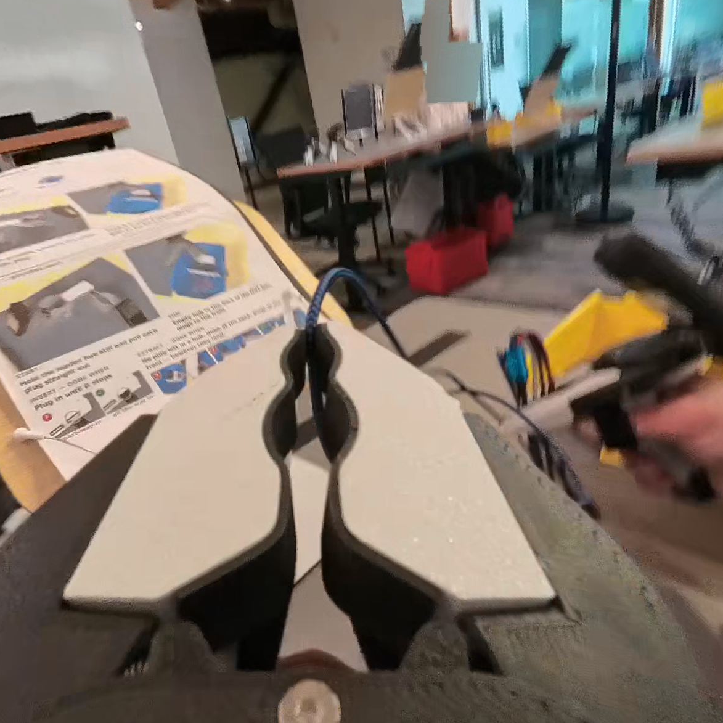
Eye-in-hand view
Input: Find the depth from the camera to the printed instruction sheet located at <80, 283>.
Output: 0.41 m.
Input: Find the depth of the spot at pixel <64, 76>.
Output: 3.83 m.
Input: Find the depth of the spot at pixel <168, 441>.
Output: 0.08 m.
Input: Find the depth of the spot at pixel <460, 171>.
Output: 3.48 m.
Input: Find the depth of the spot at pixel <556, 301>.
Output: 2.71 m.
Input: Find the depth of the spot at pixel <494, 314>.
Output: 0.93 m.
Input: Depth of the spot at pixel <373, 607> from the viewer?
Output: 0.07 m.
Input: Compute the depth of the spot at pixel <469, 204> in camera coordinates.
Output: 3.63 m.
